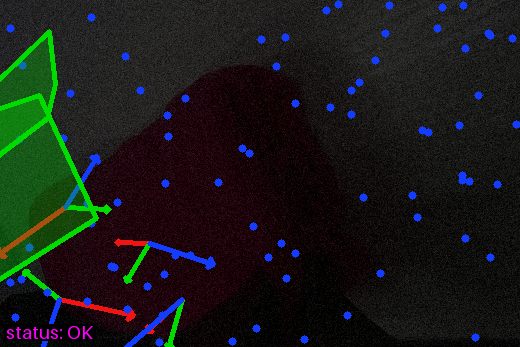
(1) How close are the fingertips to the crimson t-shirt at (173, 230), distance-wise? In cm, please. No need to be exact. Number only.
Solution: 5
